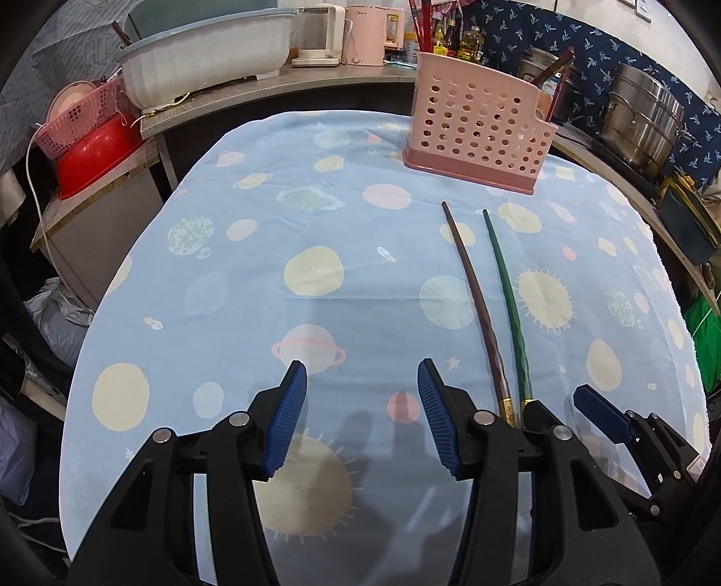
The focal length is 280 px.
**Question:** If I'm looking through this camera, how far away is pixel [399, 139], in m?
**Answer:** Approximately 0.347 m.

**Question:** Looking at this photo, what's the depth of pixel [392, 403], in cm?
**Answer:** Somewhere near 15.1 cm.

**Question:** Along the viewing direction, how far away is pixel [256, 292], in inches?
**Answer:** I'd say 7.5 in.

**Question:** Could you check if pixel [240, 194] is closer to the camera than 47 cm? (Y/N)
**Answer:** Y

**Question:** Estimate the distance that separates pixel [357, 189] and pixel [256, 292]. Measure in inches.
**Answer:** Close to 5.9 in.

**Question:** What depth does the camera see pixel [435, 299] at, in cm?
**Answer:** About 19.7 cm.

